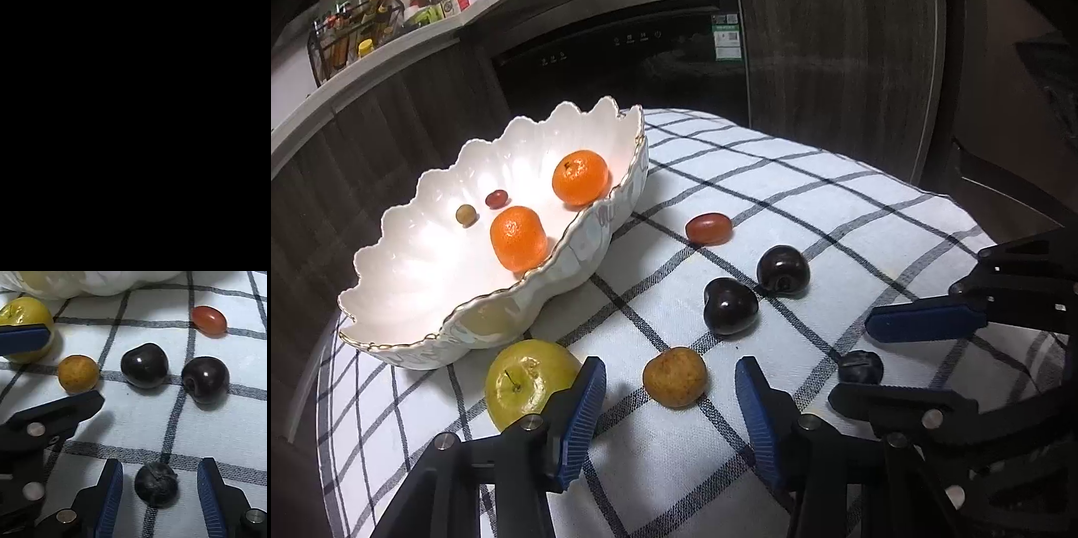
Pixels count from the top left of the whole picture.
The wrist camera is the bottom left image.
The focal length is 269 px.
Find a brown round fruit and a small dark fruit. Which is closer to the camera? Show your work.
Brown round fruit: pixel (78, 373), depth ~ 15.1 cm
Small dark fruit: pixel (156, 484), depth ~ 12.0 cm
Depths: 12.0 < 15.1
Closer: small dark fruit
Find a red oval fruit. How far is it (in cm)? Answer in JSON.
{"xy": [208, 320], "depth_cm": 18.2}
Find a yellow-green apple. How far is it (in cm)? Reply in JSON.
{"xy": [21, 315], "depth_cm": 15.7}
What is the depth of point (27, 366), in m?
0.183
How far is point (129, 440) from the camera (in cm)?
14.5
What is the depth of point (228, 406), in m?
0.154
